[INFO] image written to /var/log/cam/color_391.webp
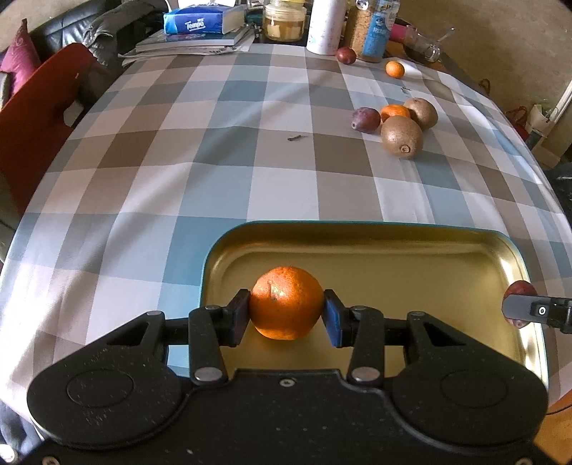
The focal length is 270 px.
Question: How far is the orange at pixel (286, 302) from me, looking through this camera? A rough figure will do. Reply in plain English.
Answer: It's about 13 centimetres away.

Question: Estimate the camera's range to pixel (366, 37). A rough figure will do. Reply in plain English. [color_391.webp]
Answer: Roughly 41 centimetres from the viewpoint.

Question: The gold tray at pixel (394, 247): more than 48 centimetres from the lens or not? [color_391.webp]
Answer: No.

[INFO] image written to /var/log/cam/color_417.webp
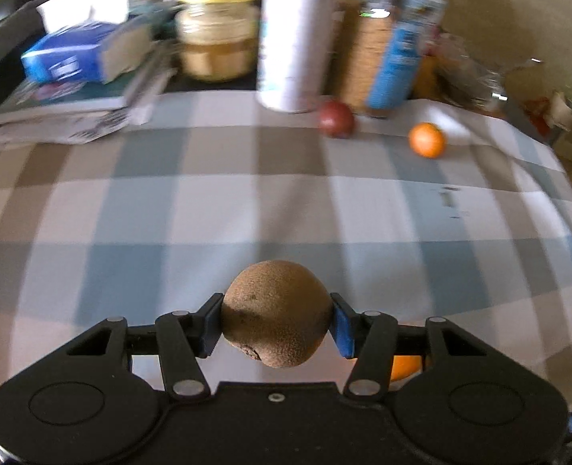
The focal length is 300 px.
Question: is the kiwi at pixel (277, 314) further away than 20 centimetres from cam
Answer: No.

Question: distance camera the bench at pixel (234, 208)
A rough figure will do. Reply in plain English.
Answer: Somewhere near 22 centimetres.

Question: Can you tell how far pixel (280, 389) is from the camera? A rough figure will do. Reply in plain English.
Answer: Estimated at 6 centimetres.

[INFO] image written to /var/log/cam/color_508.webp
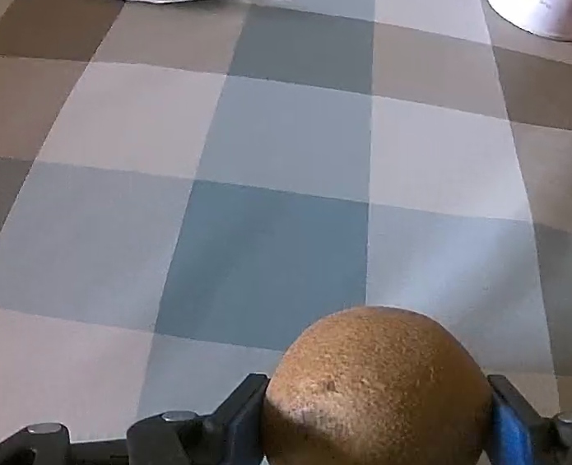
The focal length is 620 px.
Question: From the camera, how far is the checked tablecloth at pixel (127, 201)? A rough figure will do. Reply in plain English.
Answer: About 21 centimetres from the camera.

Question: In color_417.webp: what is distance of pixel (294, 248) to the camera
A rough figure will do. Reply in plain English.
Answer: Approximately 21 centimetres.

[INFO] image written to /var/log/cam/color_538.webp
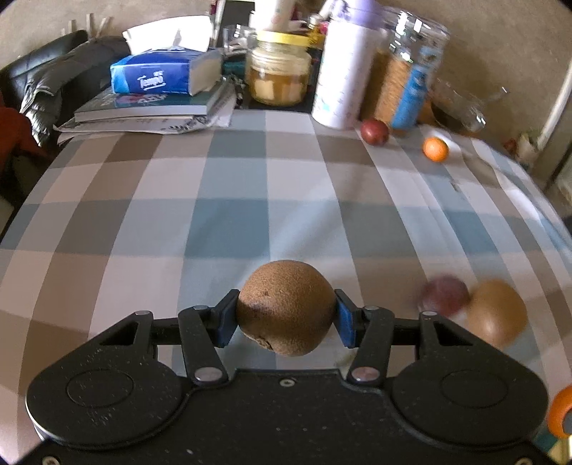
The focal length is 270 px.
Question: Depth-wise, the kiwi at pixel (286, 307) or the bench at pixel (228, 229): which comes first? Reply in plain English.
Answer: The kiwi is nearer.

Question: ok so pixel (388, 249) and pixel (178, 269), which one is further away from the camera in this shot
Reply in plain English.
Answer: Pixel (388, 249) is further away.

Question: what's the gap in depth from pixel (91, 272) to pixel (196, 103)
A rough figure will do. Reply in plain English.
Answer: 16 centimetres.

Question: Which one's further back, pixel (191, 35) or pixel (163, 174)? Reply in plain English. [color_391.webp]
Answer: Pixel (191, 35), it's more distant.

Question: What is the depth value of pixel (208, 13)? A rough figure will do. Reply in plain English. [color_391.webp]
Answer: Roughly 40 centimetres.

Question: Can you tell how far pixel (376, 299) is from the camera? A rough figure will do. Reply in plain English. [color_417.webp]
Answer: It's 20 centimetres away.

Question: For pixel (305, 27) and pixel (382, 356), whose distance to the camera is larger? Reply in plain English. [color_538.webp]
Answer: My answer is pixel (305, 27).

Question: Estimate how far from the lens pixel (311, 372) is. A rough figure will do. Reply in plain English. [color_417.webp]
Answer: Roughly 17 centimetres from the viewpoint.

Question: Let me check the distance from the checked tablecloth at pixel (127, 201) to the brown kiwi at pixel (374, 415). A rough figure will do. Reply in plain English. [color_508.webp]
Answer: They're about 13 centimetres apart.

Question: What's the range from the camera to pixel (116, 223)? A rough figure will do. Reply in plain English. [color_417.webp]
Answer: Somewhere near 21 centimetres.

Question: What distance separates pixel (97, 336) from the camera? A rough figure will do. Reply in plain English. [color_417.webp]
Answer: It's roughly 8 centimetres from the lens.

